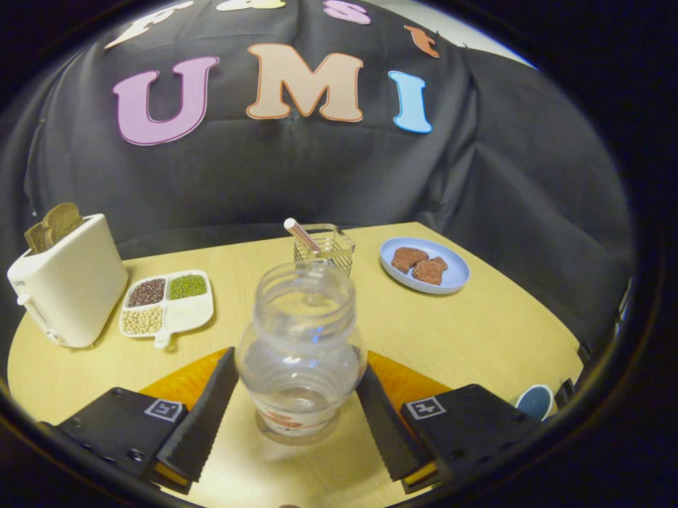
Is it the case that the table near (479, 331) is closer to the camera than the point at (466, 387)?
no
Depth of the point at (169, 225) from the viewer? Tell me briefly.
I'd estimate 46.4 centimeters.
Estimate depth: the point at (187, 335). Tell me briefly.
Depth: 23.9 centimeters.
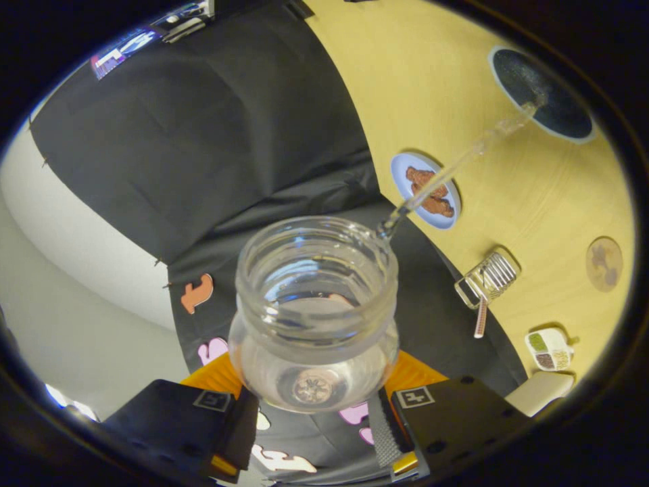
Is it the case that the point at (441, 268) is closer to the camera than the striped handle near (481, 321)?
no
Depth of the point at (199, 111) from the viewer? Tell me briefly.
I'd estimate 72.0 centimeters.
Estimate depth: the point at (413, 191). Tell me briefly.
Depth: 50.8 centimeters.
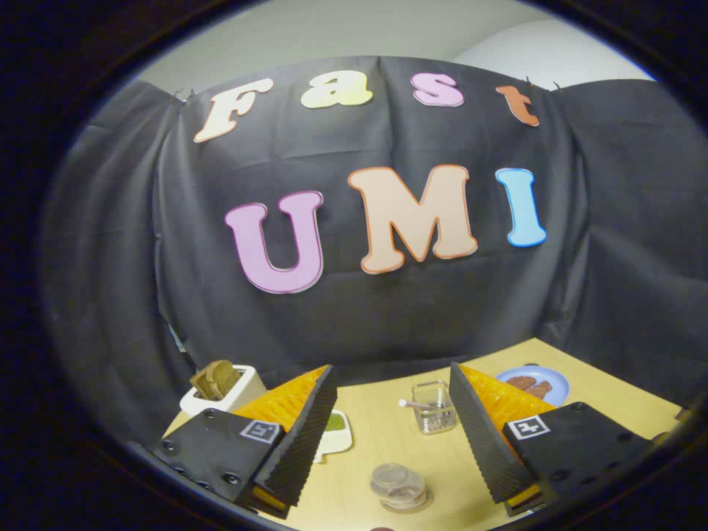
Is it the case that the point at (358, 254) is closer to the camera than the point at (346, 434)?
no
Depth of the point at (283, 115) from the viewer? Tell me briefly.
I'd estimate 58.4 centimeters.
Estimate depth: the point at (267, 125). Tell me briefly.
Depth: 58.2 centimeters.
